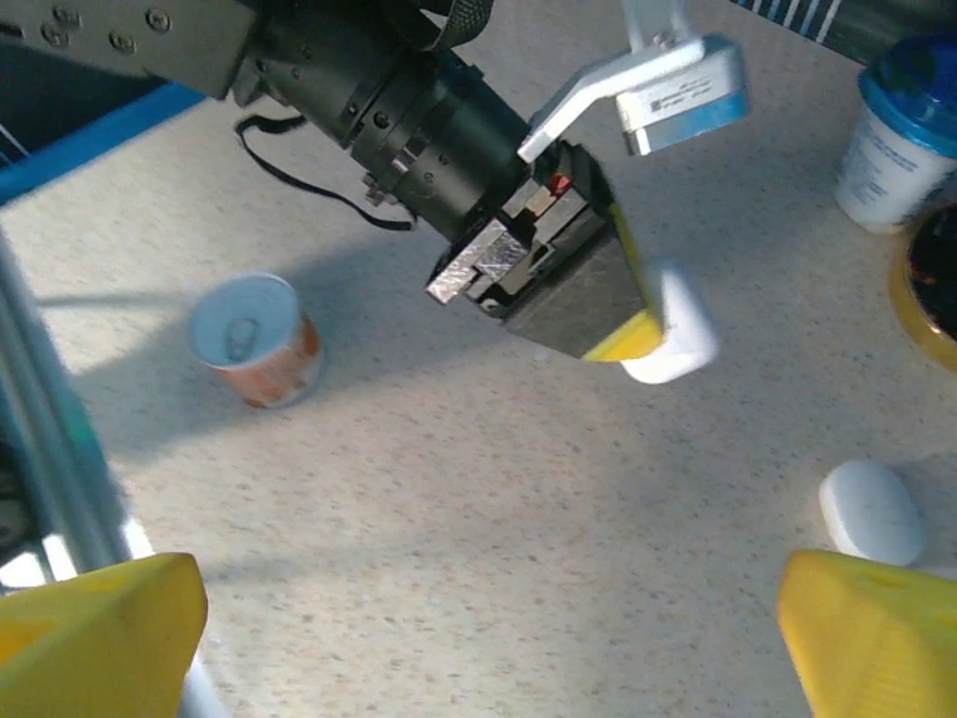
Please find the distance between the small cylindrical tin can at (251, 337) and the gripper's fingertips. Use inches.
Approximately 12.7 in.
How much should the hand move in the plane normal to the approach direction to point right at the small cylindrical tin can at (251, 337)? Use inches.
You'd move 5.9 in to the left and 3.0 in down.
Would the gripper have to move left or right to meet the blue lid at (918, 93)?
Should be right.
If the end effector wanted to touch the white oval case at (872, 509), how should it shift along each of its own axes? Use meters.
In the gripper's frame, the offset from the fingertips to the white oval case at (872, 509) is 0.212 m to the right, 0.138 m down and 0.182 m forward.
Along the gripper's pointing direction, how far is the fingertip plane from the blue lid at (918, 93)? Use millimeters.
330 mm ahead.
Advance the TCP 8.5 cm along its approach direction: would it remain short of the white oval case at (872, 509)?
Yep.
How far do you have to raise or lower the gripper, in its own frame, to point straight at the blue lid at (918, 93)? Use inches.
The up/down offset of the blue lid at (918, 93) from the tool axis, in the tool frame, is 2.5 in up.
